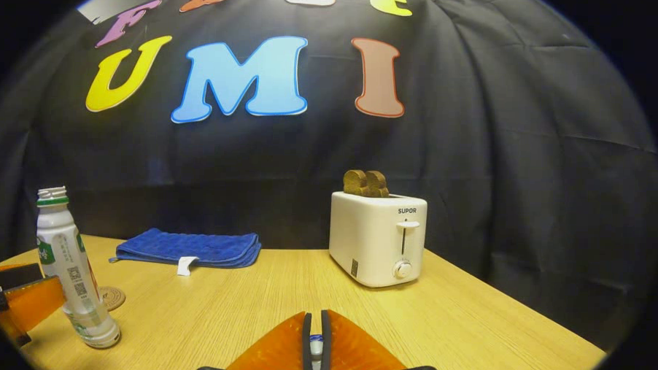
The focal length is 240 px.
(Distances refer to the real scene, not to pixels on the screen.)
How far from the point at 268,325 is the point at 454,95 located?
0.80 metres

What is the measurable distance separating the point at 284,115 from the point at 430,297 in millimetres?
534

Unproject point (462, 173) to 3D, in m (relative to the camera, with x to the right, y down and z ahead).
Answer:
(0.367, -0.048, 0.569)

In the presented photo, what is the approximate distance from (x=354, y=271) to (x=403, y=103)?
542 millimetres

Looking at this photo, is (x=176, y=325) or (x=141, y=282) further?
(x=141, y=282)

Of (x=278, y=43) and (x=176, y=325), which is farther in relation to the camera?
(x=278, y=43)

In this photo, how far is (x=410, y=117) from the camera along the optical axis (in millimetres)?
629

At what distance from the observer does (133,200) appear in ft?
1.60

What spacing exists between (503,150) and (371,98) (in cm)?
39.3

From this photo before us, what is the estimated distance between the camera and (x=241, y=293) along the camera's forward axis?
29.2 cm

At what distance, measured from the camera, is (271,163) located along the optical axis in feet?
1.79

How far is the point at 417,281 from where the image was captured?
34.8 centimetres

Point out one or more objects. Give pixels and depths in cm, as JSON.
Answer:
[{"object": "white toaster", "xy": [378, 239], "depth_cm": 32.8}, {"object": "wooden table", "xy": [461, 325], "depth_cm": 19.7}, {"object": "folded blue cloth", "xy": [190, 247], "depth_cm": 42.7}]

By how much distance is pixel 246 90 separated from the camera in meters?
0.53

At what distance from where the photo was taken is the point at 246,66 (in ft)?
1.77

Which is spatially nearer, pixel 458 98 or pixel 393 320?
pixel 393 320

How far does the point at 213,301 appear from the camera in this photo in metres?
0.25

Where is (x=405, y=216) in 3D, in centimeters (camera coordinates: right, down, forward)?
(11.5, 5.1, 33.2)
